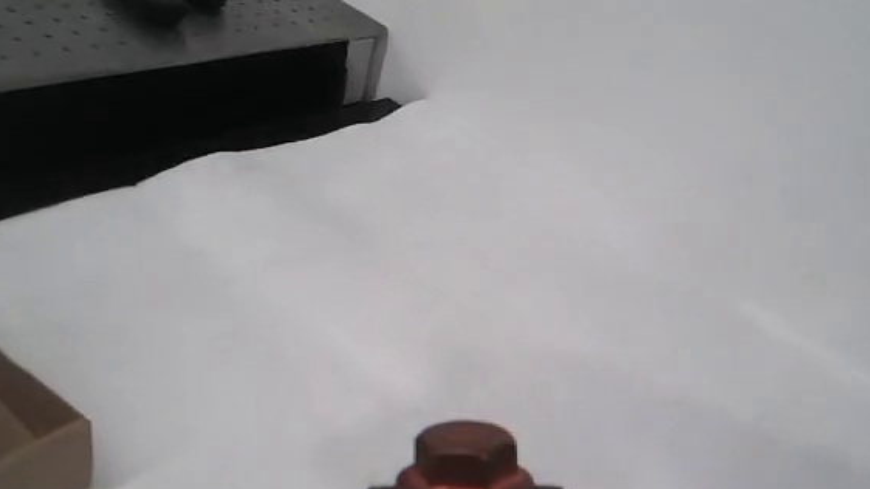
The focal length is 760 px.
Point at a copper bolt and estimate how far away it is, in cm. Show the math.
Position in the image: (463, 472)
Edge pixels: (407, 468), (520, 468)
Size in the image = 520 − 407 = 113 px
Real size ≈ 1.7 cm
Distance = focal length × real size / size in the image = 760 × 1.7 / 113 = 11.4 cm
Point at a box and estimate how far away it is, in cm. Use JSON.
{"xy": [27, 455], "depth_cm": 33.5}
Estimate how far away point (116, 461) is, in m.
0.397
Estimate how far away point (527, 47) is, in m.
0.740
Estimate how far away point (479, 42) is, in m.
0.769
